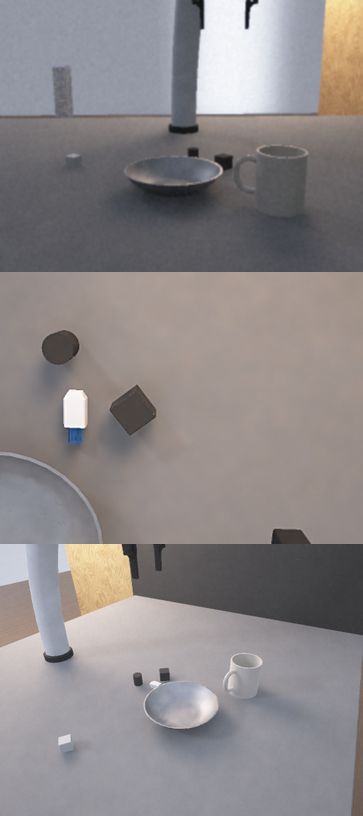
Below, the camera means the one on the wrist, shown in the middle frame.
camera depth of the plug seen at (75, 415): 36.7 cm
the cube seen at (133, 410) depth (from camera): 35.6 cm
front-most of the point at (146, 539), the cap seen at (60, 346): The cap seen at (60, 346)
